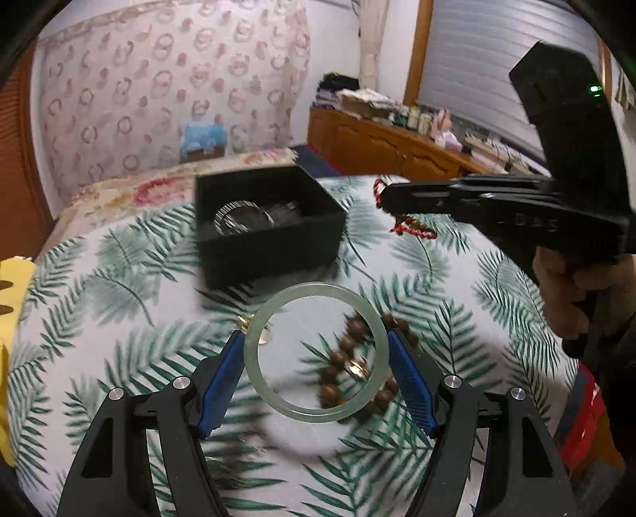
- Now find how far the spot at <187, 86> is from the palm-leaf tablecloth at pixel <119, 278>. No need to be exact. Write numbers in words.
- Seventy-seven inches
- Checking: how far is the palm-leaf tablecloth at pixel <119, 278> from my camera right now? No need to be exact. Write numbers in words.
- Seven inches
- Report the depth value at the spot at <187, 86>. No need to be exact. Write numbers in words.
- Fifty inches
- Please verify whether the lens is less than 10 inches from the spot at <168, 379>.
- Yes
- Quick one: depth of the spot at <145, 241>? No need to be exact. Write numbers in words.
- Nine inches
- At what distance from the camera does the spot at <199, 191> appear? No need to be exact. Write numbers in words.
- Ten inches
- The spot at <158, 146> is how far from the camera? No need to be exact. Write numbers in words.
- Fifty-seven inches
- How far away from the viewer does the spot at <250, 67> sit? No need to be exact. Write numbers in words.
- Fifty-five inches
